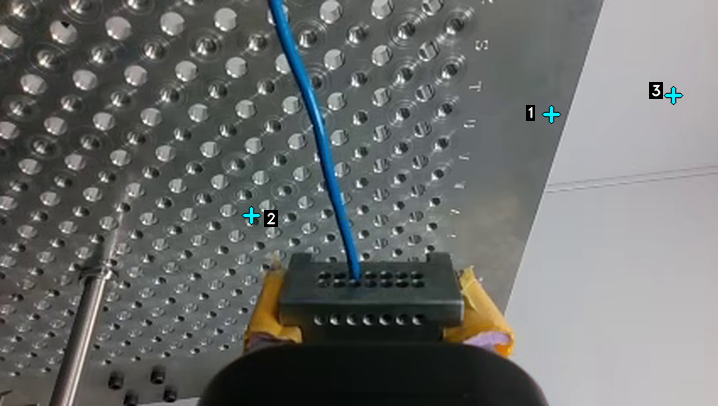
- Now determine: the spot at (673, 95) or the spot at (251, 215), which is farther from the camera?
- the spot at (673, 95)
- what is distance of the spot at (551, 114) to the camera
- 251 mm
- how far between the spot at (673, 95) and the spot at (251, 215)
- 1140 mm
